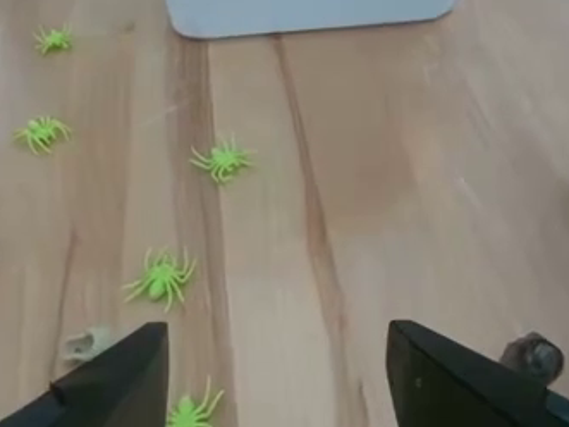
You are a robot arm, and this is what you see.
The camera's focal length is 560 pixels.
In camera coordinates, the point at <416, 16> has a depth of 14 inches.
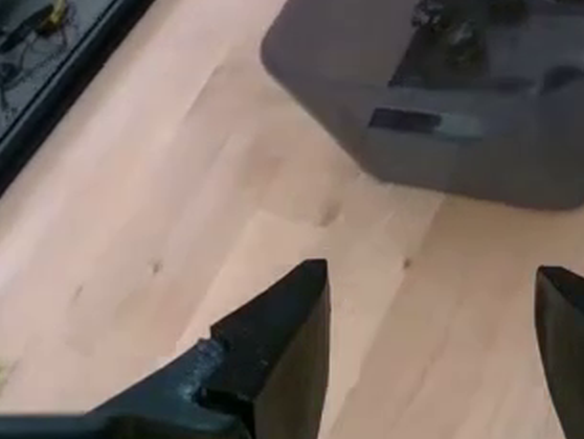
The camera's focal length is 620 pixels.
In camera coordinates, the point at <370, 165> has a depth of 11 inches.
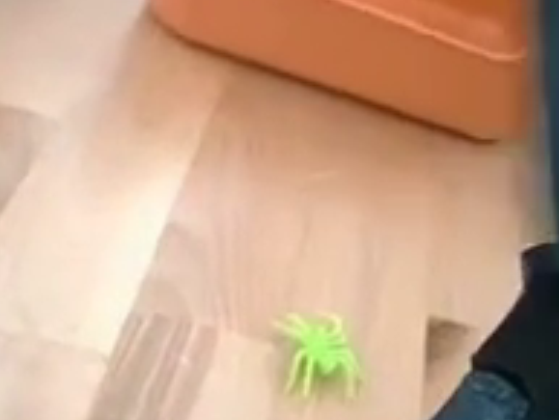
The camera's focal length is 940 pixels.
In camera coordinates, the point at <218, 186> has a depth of 14 inches.
